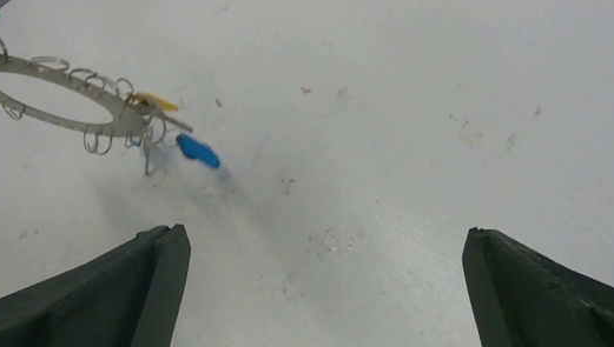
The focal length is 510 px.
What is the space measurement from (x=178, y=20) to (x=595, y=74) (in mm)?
434

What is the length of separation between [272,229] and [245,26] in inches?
9.30

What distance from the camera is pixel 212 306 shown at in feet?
1.394

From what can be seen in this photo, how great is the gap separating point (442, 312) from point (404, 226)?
0.235 feet

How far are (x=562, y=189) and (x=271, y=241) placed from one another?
0.232m

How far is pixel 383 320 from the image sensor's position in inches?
14.70

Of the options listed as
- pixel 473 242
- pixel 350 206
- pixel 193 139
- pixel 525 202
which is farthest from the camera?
pixel 193 139

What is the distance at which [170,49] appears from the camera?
1.880 ft

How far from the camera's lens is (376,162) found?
43.0 centimetres

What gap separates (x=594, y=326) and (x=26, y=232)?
0.561 metres

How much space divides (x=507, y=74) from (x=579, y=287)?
1.206ft

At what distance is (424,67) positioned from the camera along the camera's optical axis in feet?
1.490

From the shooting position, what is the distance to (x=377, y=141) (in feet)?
1.438

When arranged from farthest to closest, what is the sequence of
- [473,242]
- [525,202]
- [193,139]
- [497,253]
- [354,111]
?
[193,139]
[354,111]
[525,202]
[473,242]
[497,253]

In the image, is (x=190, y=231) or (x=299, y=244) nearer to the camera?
(x=299, y=244)

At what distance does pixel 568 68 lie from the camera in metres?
0.407

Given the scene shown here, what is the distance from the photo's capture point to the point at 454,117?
0.424m

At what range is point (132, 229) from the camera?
1.593 feet

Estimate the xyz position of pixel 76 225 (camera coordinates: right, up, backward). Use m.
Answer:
(-0.225, -0.051, -0.511)

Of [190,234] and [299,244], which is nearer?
[299,244]

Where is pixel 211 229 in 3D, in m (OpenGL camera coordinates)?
(-0.083, -0.050, -0.456)

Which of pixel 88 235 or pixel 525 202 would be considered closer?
pixel 525 202

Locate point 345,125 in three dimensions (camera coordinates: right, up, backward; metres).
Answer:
(0.036, 0.043, -0.456)
